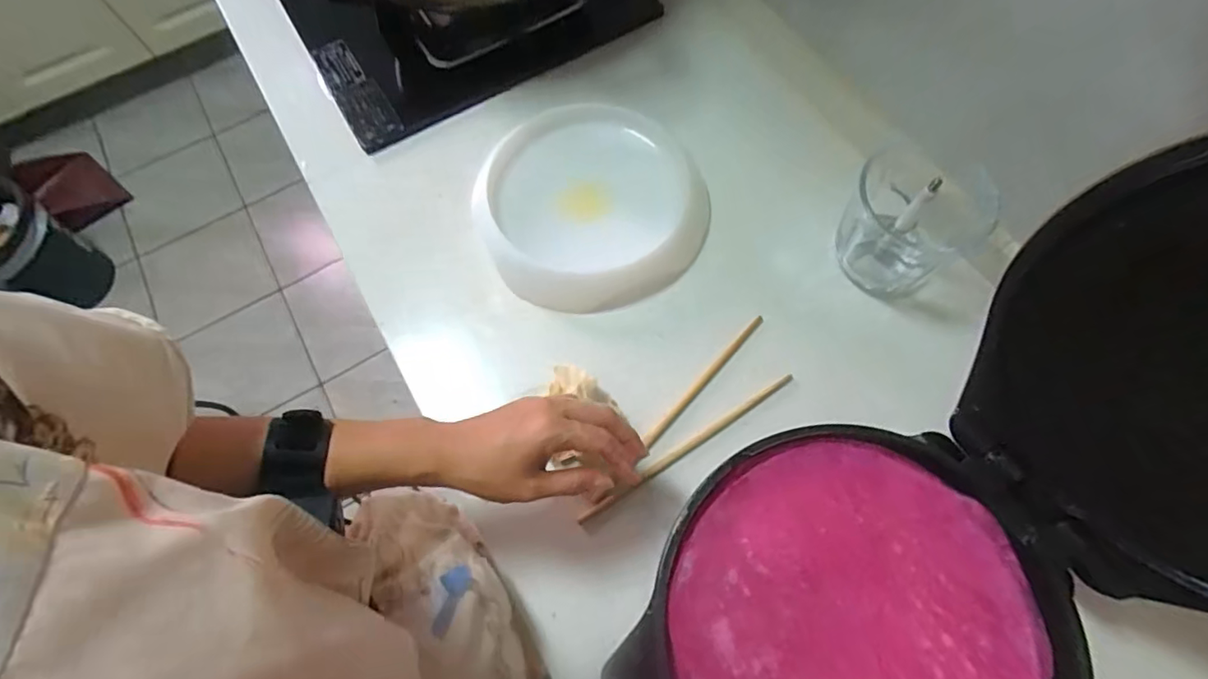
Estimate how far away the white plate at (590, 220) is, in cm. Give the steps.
Opposite edges: (470, 208), (710, 208)
Physical span ≈ 25.0 cm
Span in the image = 710 − 470 = 240 px
Focal length ≈ 570 px
Distance = focal length × physical span ÷ span in the image = 570 × 25.0 ÷ 240 = 59.4 cm
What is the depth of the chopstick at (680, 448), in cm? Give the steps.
Opposite edges: (578, 522), (791, 374)
Physical span ≈ 23.5 cm
Span in the image = √((791 − 578)² + (522 − 374)²) = 259 px
Distance = focal length × physical span ÷ span in the image = 570 × 23.5 ÷ 259 = 51.7 cm
